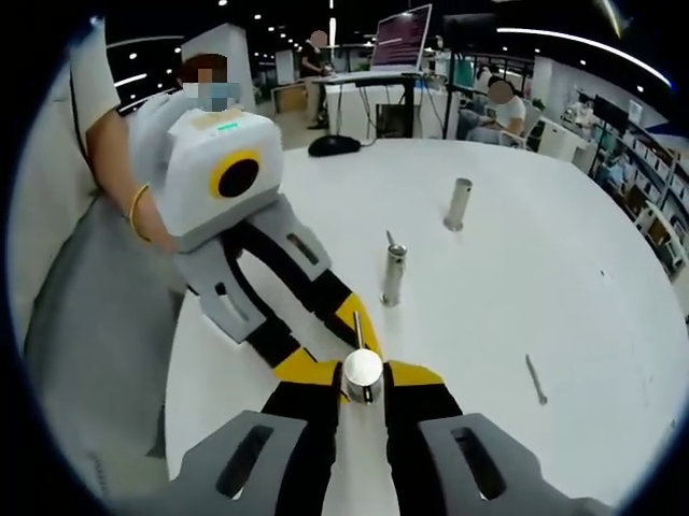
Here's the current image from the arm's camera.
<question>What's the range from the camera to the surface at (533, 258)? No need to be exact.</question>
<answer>23 cm</answer>
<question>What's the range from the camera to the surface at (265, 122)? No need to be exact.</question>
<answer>8 cm</answer>
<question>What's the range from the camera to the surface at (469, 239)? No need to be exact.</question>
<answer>25 cm</answer>
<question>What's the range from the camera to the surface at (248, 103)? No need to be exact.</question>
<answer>321 cm</answer>
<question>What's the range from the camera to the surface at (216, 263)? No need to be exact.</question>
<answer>11 cm</answer>
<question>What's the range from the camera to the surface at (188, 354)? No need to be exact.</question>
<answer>16 cm</answer>
